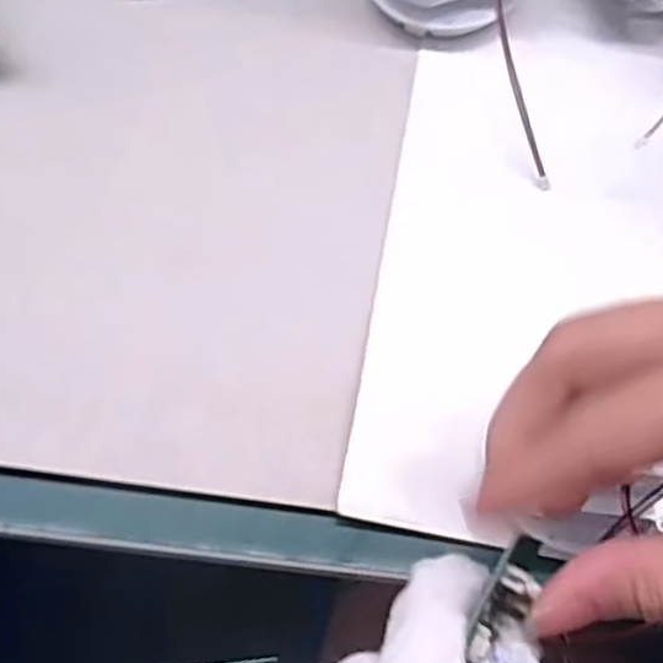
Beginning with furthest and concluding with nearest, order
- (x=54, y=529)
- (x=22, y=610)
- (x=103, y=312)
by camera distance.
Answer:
1. (x=22, y=610)
2. (x=103, y=312)
3. (x=54, y=529)

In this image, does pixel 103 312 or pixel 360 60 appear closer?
pixel 103 312

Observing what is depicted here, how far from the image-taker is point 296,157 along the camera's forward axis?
35.6cm

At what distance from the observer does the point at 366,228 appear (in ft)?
1.09

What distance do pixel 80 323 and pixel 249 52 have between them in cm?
15.1

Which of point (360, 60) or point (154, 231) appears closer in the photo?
point (154, 231)

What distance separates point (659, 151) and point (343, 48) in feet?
0.47

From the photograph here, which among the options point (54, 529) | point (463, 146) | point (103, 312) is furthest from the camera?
point (463, 146)

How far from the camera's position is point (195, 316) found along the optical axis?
32.0 cm

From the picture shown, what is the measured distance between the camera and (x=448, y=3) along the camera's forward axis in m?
0.35

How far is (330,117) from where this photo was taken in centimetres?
36.4

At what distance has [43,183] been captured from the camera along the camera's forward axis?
0.34 metres

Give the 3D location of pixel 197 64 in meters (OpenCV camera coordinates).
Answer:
(-0.060, -0.116, 0.379)

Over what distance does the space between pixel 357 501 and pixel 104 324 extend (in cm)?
12.0

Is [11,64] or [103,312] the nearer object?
[103,312]

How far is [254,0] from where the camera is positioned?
38.9cm

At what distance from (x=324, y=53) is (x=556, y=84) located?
0.334 feet

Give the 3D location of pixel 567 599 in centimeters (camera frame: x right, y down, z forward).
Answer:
(4.9, 5.6, 16.1)

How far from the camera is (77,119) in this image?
0.36m

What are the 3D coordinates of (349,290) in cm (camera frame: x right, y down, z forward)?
(0.7, -1.4, 32.0)

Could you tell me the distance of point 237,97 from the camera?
0.37 m

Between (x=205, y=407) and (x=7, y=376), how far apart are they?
2.91 inches

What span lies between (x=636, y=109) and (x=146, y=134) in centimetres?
20.8
